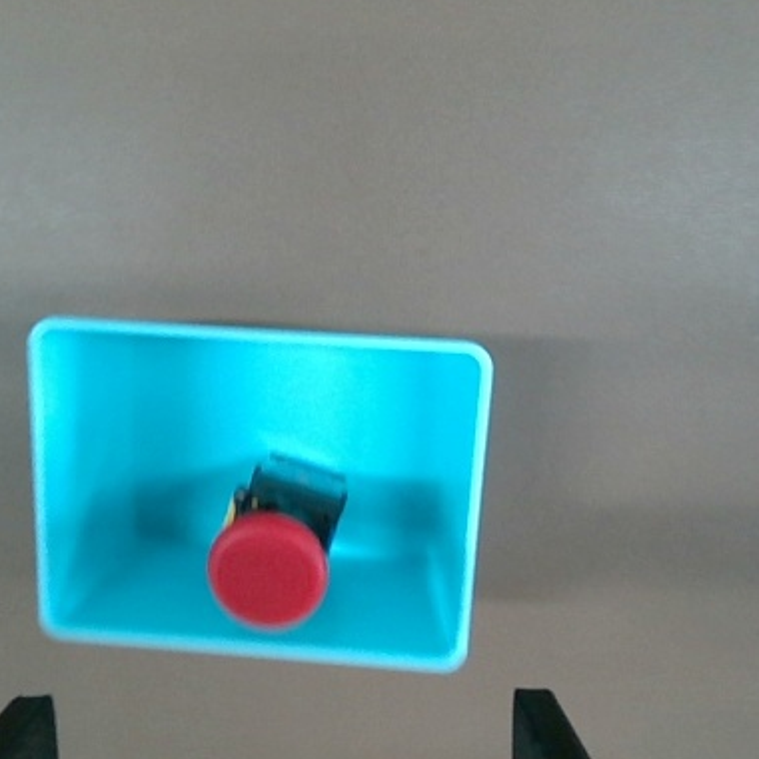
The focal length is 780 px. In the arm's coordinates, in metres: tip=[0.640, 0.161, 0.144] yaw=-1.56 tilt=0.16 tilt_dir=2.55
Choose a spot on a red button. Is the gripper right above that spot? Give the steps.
Red button: at (266, 564)
Where the gripper would land: (334, 534)
Offset right in the image ≈ -0.019 m
Offset up in the image ≈ 0.000 m
Image right, in the arm's axes = (cos(yaw), sin(yaw)) = (cos(-1.56), sin(-1.56)) = (0.011, -1.000)
Image up, in the arm's axes = (-sin(yaw), cos(yaw)) = (1.000, 0.011)
Move = offset right * image right + offset up * image up = -0.019 * (0.011, -1.000) + 0.000 * (1.000, 0.011) = (0.000, 0.019) m
Target = tip + move = (0.640, 0.161) + (0.000, 0.019) = (0.640, 0.180) m
Distance to move = sqrt(0.000^2 + 0.019^2) = 0.019 m
Lined up (within 0.02 m)? 0.019 < 0.02, so yes
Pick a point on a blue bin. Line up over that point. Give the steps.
Blue bin: at (156, 418)
Where the gripper would land: (334, 534)
Offset right in the image ≈ -0.078 m
Offset up in the image ≈ 0.029 m
Image right, in the arm's axes = (cos(yaw), sin(yaw)) = (cos(-1.56), sin(-1.56)) = (0.011, -1.000)
Image up, in the arm's axes = (-sin(yaw), cos(yaw)) = (1.000, 0.011)
Move = offset right * image right + offset up * image up = -0.078 * (0.011, -1.000) + 0.029 * (1.000, 0.011) = (0.028, 0.078) m
Target = tip + move = (0.640, 0.161) + (0.028, 0.078) = (0.668, 0.239) m
Distance to move = sqrt(0.028^2 + 0.078^2) = 0.083 m
Lined up already (within 0.02 m)? 0.083 >= 0.02, so no
